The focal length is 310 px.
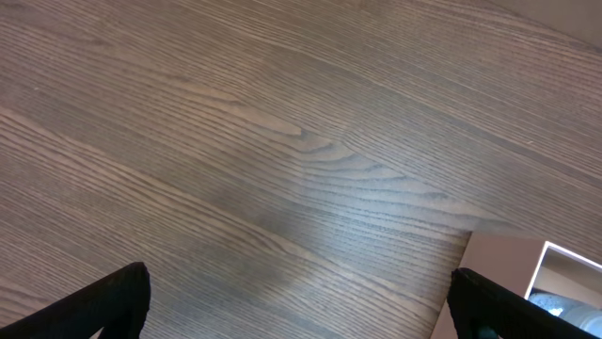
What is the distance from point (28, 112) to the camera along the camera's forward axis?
13.75 inches

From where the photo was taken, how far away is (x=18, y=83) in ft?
1.158

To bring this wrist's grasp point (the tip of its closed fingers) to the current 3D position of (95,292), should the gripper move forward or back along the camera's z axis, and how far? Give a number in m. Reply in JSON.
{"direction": "back", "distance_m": 0.023}

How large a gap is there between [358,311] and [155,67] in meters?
0.366

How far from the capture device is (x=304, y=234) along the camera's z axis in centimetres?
34.4

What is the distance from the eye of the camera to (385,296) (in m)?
0.339

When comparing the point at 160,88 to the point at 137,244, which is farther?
the point at 160,88

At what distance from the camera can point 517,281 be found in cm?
24.9

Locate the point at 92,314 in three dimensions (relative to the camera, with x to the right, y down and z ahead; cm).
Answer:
(-4.9, 3.3, 7.0)

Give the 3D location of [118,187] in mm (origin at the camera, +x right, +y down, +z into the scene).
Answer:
(-207, 20, 342)

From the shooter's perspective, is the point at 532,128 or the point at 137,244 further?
the point at 532,128

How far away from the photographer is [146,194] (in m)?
0.342

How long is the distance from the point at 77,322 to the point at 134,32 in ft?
1.288

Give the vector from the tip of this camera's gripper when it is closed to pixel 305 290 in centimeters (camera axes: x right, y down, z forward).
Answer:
(0.4, 9.8, 24.1)

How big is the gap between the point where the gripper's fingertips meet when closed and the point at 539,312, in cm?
6.0

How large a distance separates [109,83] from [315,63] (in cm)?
24.5

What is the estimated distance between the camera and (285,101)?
36.3 cm

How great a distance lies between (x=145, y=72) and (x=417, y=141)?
33.3 centimetres

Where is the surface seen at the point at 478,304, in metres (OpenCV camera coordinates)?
(0.047, 0.036, 0.080)

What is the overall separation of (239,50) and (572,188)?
1.423ft

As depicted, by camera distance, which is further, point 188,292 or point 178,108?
point 178,108

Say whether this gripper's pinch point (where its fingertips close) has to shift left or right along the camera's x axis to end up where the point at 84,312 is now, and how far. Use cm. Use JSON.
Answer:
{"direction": "left", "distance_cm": 4.8}

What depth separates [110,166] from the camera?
1.131 feet

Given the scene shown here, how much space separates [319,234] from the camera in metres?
0.345

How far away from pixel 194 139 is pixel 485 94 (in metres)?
0.356
